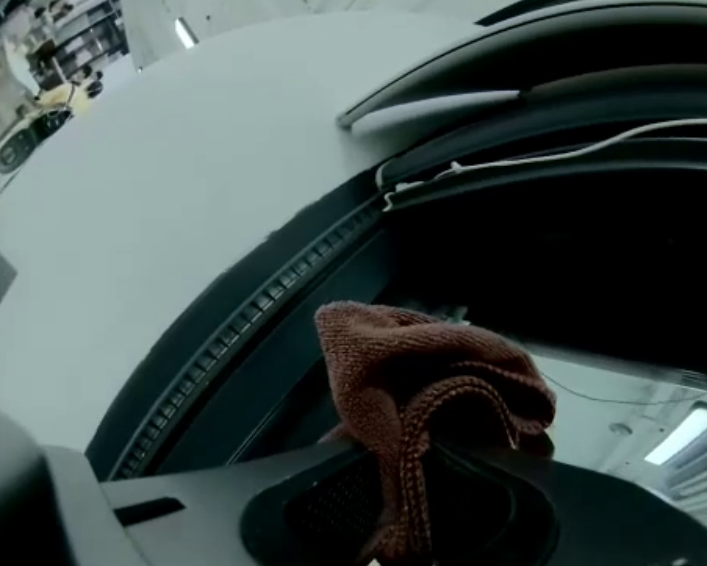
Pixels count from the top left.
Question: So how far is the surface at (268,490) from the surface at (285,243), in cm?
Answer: About 23.9 centimetres.

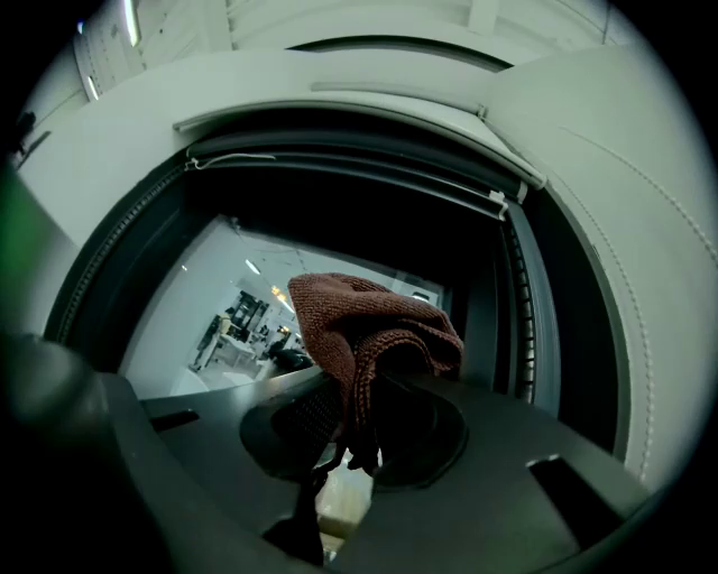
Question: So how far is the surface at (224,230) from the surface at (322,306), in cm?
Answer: About 62.7 centimetres.

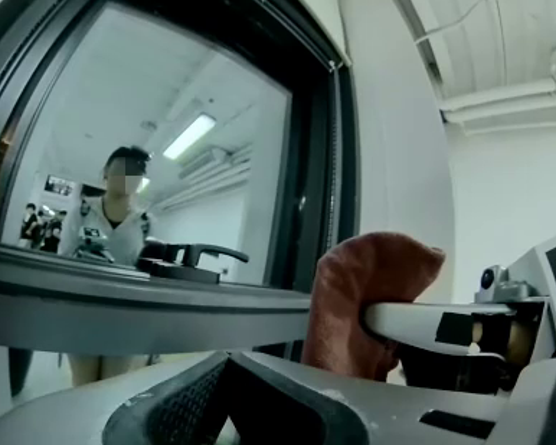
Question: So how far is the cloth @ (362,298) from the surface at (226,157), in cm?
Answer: About 330.9 centimetres.

